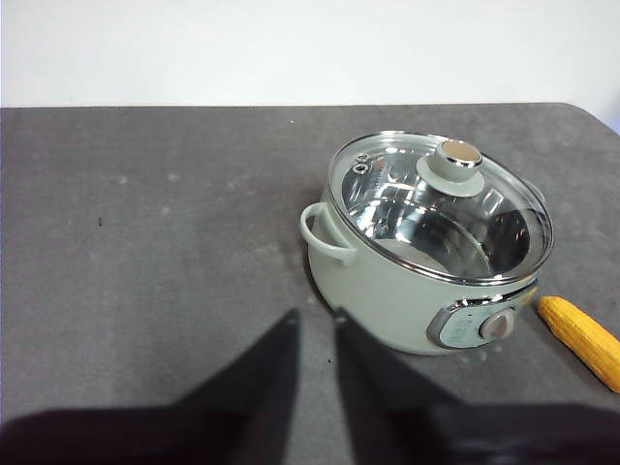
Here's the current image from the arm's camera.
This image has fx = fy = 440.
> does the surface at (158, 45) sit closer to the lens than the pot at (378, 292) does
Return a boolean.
false
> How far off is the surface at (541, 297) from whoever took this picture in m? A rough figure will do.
That's 0.56 m.
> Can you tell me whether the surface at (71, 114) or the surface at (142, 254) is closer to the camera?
The surface at (142, 254) is nearer.
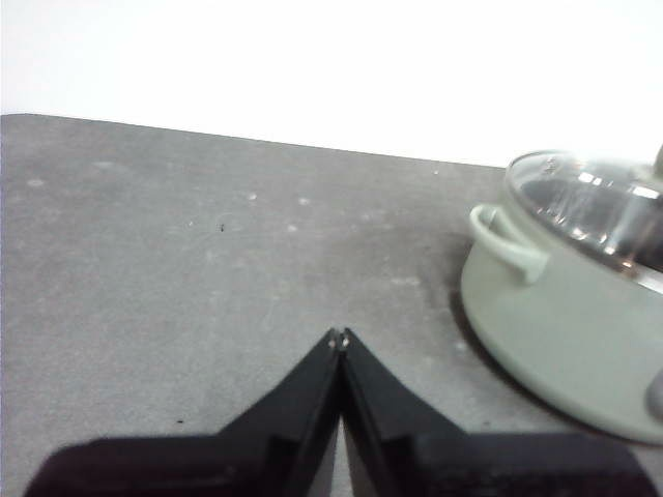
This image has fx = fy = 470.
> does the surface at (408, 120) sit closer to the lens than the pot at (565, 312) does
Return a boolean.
false
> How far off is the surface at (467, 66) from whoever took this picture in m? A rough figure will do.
That's 0.72 m.
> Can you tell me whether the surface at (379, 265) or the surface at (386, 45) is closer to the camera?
The surface at (379, 265) is nearer.
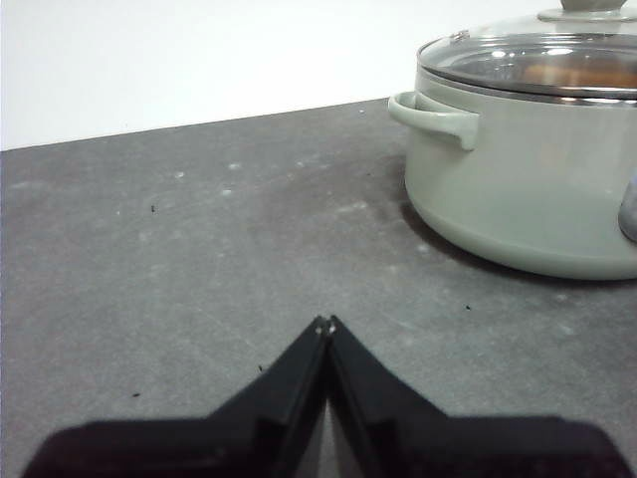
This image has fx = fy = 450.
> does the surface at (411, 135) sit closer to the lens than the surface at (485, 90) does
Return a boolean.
false
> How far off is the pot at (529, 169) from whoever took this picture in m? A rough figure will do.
That's 0.28 m.
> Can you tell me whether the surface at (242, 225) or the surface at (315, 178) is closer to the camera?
The surface at (242, 225) is nearer.
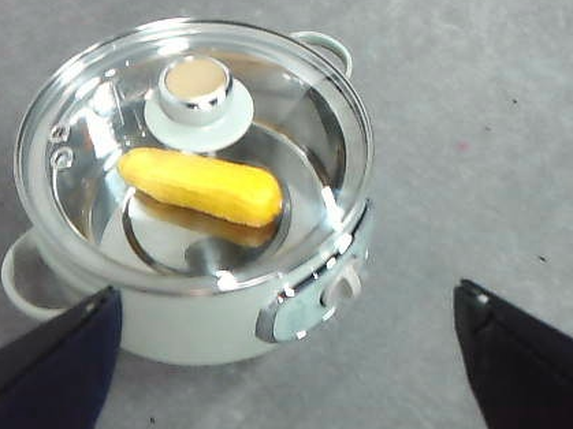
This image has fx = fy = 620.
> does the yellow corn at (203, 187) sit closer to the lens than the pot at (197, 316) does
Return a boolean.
false
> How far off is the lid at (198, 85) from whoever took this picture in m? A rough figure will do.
That's 0.38 m.
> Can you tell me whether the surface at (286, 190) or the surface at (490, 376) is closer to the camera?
The surface at (490, 376) is nearer.
